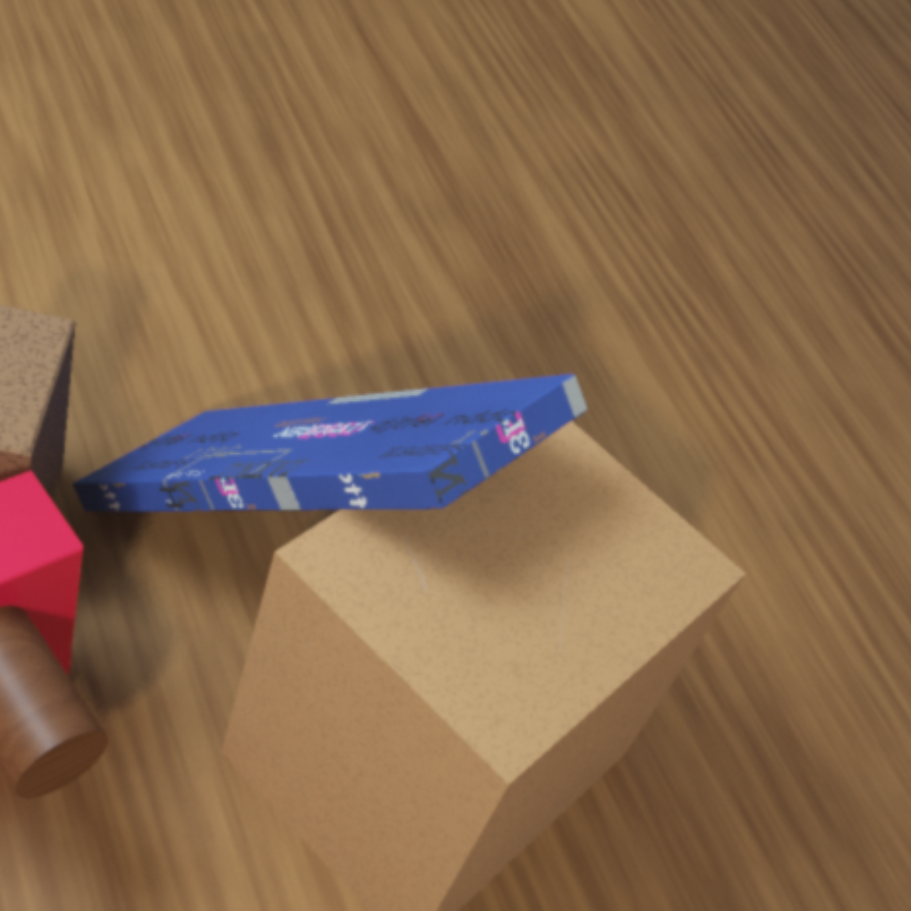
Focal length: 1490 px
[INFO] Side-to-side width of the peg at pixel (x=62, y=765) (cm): 2.2
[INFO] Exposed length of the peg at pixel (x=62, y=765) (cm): 3.7
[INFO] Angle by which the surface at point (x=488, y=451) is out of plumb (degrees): 48
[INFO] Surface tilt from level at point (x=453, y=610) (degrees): 0
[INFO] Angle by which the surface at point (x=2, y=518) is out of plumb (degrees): 90
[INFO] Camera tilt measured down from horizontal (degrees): 48
